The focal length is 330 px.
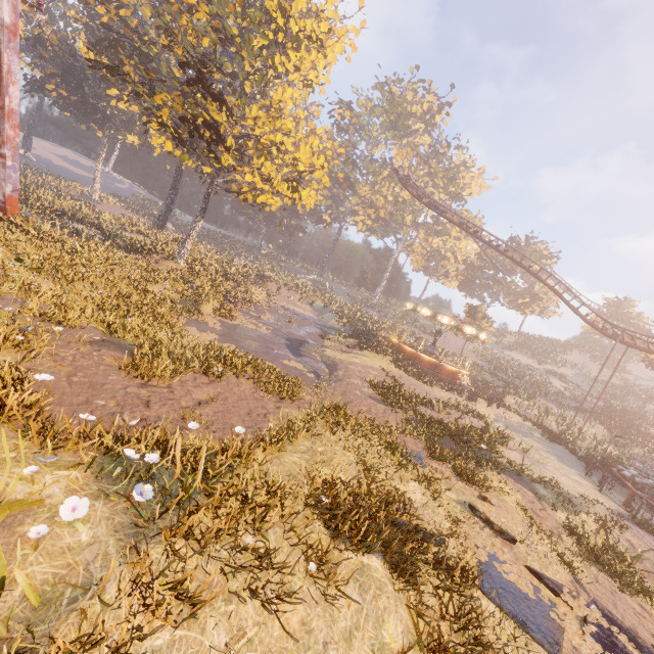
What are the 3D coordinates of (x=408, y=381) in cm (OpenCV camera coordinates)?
(525, 353, 2114)

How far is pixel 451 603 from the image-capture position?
552 cm

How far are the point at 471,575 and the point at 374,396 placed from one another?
8.41 metres

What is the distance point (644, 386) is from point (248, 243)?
81591 mm

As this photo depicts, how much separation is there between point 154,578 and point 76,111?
64.9 metres

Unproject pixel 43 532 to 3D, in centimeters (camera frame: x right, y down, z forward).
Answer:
(-280, 204, 323)

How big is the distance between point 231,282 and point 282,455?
26.9 m

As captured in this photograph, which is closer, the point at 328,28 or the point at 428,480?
the point at 428,480

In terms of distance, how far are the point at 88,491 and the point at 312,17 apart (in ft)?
82.8

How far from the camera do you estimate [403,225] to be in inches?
2383

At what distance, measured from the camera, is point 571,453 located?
68.9 feet

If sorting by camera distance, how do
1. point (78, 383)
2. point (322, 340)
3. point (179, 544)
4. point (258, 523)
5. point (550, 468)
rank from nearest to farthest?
point (179, 544) → point (258, 523) → point (78, 383) → point (550, 468) → point (322, 340)

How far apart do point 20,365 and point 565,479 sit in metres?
19.4

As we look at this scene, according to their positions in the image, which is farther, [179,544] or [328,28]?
[328,28]

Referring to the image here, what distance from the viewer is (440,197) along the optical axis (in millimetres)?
66375

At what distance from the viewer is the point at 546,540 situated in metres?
8.69

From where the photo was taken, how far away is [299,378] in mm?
13633

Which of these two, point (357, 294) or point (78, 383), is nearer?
point (78, 383)

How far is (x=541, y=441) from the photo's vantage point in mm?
20531

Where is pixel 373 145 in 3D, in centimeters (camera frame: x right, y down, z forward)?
(880, -3434, 6191)

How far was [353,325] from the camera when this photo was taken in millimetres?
37156

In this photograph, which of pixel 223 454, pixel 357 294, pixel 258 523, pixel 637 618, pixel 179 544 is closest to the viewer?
pixel 179 544

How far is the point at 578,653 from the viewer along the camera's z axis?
558 cm
